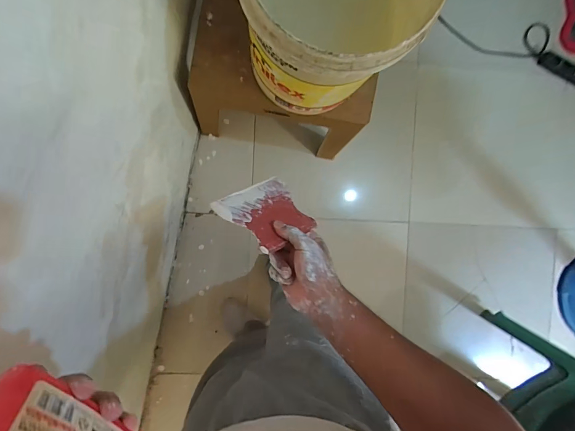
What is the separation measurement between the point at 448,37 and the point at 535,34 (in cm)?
32.9

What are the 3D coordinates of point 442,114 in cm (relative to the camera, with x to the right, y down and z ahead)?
(59.9, -39.3, 139.5)

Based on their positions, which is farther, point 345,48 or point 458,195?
point 458,195

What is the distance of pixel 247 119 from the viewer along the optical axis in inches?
50.86

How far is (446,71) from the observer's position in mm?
1341

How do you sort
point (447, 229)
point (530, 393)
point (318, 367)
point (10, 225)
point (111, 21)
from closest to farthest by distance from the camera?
point (10, 225) < point (111, 21) < point (318, 367) < point (530, 393) < point (447, 229)

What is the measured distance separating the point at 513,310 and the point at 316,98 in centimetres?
125.3

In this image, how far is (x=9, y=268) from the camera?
346 millimetres

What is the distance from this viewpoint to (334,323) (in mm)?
407

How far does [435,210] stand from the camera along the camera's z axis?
1.384m

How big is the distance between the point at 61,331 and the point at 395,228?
1.175 metres

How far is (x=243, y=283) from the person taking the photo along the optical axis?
1.311 m

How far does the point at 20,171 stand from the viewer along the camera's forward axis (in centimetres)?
33.5

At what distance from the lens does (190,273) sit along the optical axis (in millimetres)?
1307

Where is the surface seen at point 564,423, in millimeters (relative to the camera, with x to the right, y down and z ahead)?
(675, 511, 894)

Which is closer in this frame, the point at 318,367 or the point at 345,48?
the point at 318,367

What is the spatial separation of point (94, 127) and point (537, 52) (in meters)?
1.477

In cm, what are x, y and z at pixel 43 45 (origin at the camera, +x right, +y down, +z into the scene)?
(-24.8, -17.2, 33.9)

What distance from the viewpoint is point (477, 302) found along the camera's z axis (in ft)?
4.732

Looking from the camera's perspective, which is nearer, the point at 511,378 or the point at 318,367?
the point at 318,367

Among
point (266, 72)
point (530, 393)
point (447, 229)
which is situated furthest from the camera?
point (447, 229)

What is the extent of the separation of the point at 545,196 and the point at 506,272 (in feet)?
1.655

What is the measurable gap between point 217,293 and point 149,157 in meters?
0.699
